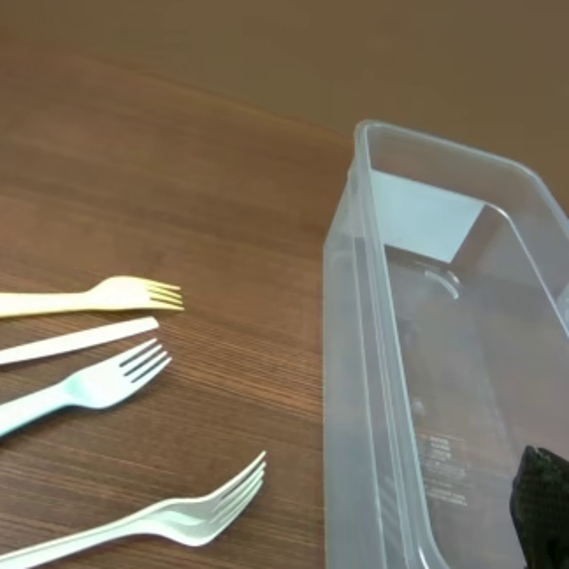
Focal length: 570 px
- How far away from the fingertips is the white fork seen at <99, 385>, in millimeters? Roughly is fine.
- approx 205 millimeters
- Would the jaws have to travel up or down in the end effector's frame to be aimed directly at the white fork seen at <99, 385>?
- down
